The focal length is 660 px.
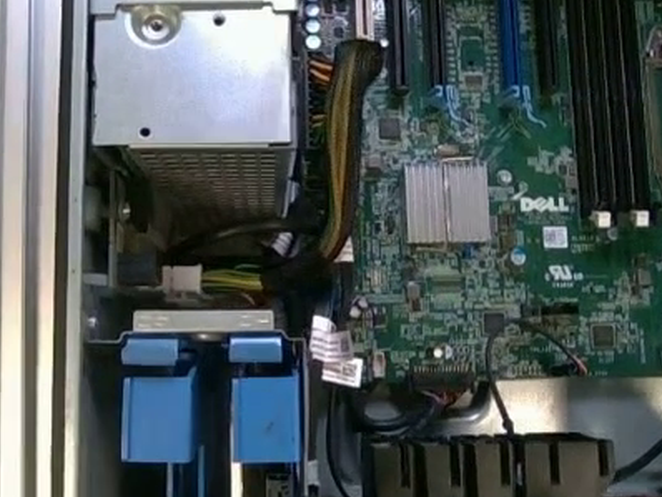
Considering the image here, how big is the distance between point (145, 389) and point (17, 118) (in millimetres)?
238

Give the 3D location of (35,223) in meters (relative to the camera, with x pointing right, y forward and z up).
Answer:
(-0.166, 0.356, 0.014)

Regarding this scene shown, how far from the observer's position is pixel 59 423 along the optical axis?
0.343 metres

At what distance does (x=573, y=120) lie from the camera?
36.8cm

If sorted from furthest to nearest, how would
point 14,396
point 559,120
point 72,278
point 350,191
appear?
1. point 559,120
2. point 14,396
3. point 350,191
4. point 72,278

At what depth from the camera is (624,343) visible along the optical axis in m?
0.355

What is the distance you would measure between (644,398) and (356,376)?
0.178 meters

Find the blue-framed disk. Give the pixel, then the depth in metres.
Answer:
(163, 419), 0.196 metres

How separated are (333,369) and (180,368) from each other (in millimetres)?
90

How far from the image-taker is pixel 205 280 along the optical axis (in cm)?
26.2

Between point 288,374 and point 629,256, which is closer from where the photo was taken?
point 288,374

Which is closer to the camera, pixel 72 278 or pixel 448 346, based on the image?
pixel 72 278

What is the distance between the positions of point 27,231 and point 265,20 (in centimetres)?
21.9

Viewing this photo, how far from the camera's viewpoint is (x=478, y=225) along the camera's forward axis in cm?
34.4

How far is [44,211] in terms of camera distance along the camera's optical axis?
0.358 meters

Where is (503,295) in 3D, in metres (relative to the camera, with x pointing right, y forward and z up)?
(0.089, 0.351, -0.025)

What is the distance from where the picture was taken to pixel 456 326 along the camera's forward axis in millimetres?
346

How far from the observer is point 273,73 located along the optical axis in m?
0.206
